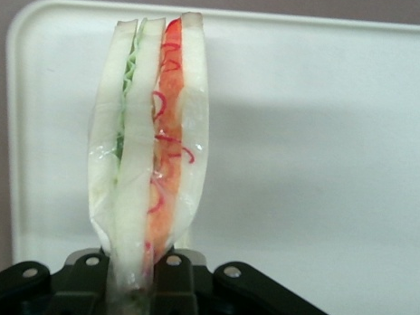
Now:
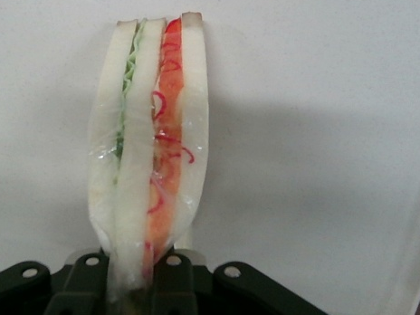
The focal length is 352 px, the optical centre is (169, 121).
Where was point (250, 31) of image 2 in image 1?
[332, 111]
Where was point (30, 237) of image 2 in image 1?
hidden
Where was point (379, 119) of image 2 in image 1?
out of view
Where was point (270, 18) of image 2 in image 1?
[347, 100]
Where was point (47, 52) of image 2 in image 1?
hidden
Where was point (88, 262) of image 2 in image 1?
on the gripper
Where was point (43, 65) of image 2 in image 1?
hidden
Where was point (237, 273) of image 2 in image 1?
on the gripper
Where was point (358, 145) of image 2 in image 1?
out of view
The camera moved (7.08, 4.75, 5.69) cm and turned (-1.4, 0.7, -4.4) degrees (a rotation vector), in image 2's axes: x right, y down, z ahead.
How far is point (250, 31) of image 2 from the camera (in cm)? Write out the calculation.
Match in image 1: (332, 111)
Lens distortion: small
Without the rotation = (332, 111) rotated by (1.4, -0.7, 4.4) degrees = (328, 115)
Disparity in y = 115 - 31 = 84 px
Pixels from centre = 115 - 121 = -6 px
Depth = (focal length * move down - pixels from centre * move ahead) / disparity = (352 * 4.75 - (-6) * 5.69) / 84 = (1672 - (-34.14)) / 84 = 1706.14 / 84 = 20.3 cm
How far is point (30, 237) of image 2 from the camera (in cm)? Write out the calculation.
Match in image 1: hidden, so can't triangulate
Depth ~ 23.4 cm
